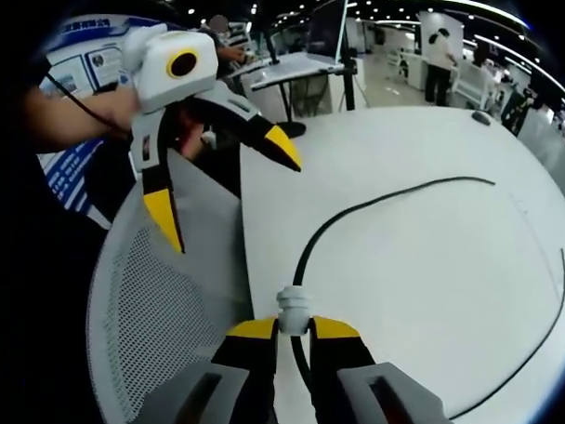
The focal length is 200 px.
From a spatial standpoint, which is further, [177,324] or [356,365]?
[177,324]

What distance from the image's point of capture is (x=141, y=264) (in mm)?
176

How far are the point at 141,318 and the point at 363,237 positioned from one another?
0.294 meters

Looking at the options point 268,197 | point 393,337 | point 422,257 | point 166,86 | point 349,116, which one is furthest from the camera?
point 349,116

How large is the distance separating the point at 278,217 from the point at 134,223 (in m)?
0.212

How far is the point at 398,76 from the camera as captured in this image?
118.90 inches

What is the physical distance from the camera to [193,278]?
8.83 inches

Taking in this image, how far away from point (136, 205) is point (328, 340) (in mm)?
248

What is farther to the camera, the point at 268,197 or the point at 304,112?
the point at 304,112

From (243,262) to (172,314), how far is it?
139 mm

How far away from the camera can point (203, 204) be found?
0.961 ft

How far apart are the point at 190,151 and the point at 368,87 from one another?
3804 millimetres

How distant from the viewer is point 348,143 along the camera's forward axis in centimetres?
40.8

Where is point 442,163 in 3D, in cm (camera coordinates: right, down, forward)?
(34.9, -11.3, 31.5)

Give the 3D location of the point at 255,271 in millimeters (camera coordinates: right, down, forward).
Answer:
(-38, 81, 257)

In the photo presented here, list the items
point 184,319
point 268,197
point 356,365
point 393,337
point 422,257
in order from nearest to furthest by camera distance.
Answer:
1. point 356,365
2. point 393,337
3. point 184,319
4. point 422,257
5. point 268,197

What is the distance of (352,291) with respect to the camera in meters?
0.212

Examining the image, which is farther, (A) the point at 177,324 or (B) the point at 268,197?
(B) the point at 268,197

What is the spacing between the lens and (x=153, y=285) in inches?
6.94

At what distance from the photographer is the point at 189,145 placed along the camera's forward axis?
19.4cm

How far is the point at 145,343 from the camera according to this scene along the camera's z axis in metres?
0.129

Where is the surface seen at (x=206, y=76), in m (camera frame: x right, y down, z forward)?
(-0.068, -0.123, 0.137)

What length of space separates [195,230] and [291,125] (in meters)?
0.352
